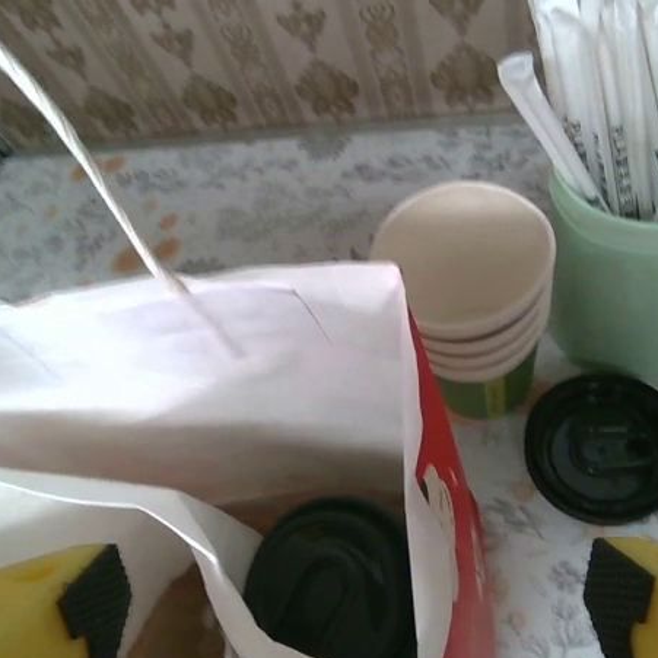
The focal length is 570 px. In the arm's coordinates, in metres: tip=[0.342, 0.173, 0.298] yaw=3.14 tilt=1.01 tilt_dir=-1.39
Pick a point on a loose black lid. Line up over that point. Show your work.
Loose black lid: at (606, 445)
Where the gripper would land: (492, 651)
Error right in the image: about 0.084 m
Error up in the image: about 0.108 m
Image right, in the arm's axes = (cos(yaw), sin(yaw)) = (cos(3.14), sin(3.14)) = (-1.000, 0.002)
Image up, in the arm's axes = (-sin(yaw), cos(yaw)) = (-0.002, -1.000)
Move = error right * image right + error up * image up = 0.084 * (-1.000, 0.002) + 0.108 * (-0.002, -1.000) = (-0.084, -0.108) m
Goal = tip + move = (0.342, 0.173) + (-0.084, -0.108) = (0.258, 0.065) m
Distance to move = sqrt((-0.084)^2 + (-0.108)^2) = 0.137 m
Already lined up (within 0.02 m)? 0.137 >= 0.02, so no
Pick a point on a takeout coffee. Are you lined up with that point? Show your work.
Takeout coffee: at (327, 593)
Where the gripper would land: (492, 651)
Error right in the image: about -0.058 m
Error up in the image: about 0.020 m
Image right, in the arm's axes = (cos(yaw), sin(yaw)) = (cos(3.14), sin(3.14)) = (-1.000, 0.002)
Image up, in the arm's axes = (-sin(yaw), cos(yaw)) = (-0.002, -1.000)
Move = error right * image right + error up * image up = -0.058 * (-1.000, 0.002) + 0.020 * (-0.002, -1.000) = (0.058, -0.020) m
Goal = tip + move = (0.342, 0.173) + (0.058, -0.020) = (0.400, 0.153) m
Distance to move = sqrt(0.058^2 + (-0.020)^2) = 0.061 m
Lined up (within 0.02 m)? 0.061 >= 0.02, so no
